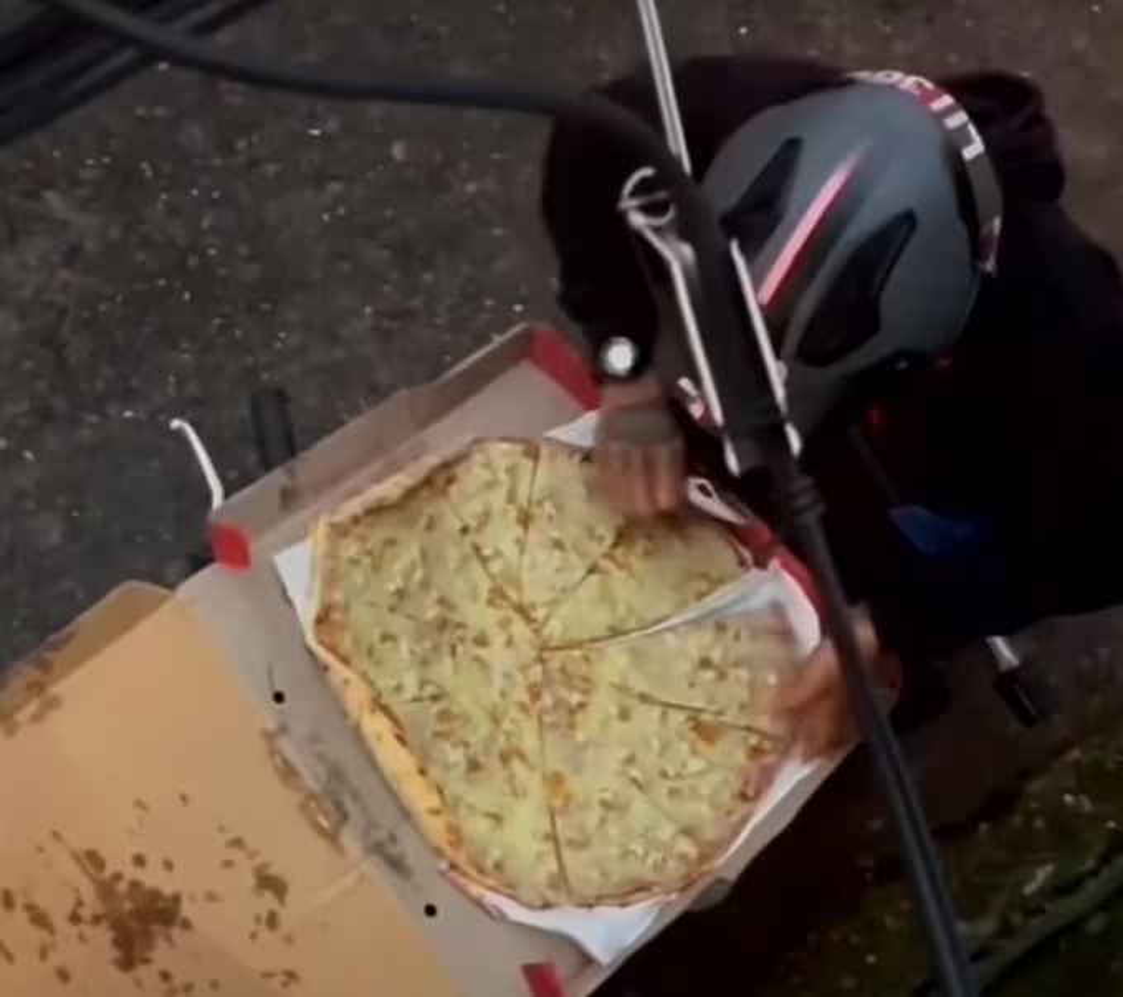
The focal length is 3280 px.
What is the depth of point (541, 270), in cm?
297.0
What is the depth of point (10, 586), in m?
2.88
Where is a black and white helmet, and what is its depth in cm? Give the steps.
Position in the image: (859, 228)
Edge pixels: (806, 434), (882, 73)
Span in pixels = sqrt((882 - 806)^2 + (434 - 73)^2) = 369 px
Real span ≈ 25.2 cm
Distance from the camera = focal length * real span / span in pixels = 3280 * 25.2 / 369 = 224.0 cm
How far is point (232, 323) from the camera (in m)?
2.94
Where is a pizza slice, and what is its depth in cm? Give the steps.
Position in the image: (640, 781)
Edge pixels: (548, 655), (707, 870)
Span in pixels = sqrt((707 - 548)^2 + (870 - 655)^2) = 267 px
Real span ≈ 19.4 cm
Distance from the camera = focal length * real span / span in pixels = 3280 * 19.4 / 267 = 238.3 cm
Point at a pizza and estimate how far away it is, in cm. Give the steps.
Position in the image: (546, 675)
Edge pixels: (361, 496), (728, 847)
Span in pixels = sqrt((728 - 361)^2 + (847 - 496)^2) = 508 px
Real span ≈ 37.0 cm
Distance from the camera = focal length * real span / span in pixels = 3280 * 37.0 / 508 = 238.9 cm
